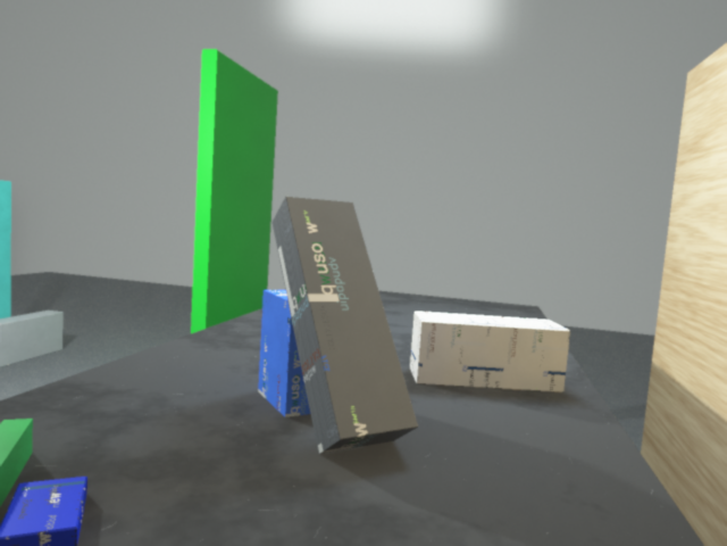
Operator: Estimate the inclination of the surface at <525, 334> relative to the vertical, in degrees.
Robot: 0°
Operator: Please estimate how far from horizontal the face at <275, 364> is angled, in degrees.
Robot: 90°
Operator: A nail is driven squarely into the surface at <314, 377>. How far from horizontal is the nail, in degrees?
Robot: 0°
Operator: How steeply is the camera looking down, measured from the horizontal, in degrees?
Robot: 5°
